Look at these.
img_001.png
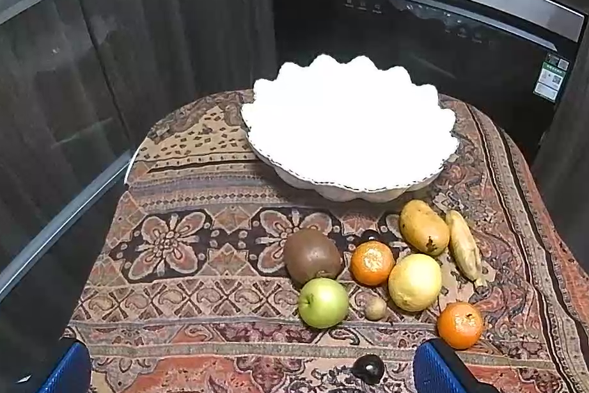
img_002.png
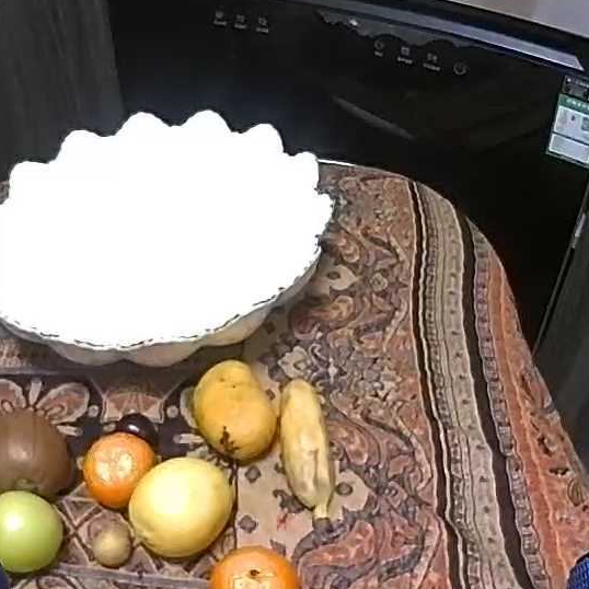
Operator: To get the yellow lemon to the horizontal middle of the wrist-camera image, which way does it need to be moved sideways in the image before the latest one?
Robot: Left.
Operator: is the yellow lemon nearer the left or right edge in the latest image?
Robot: Left.
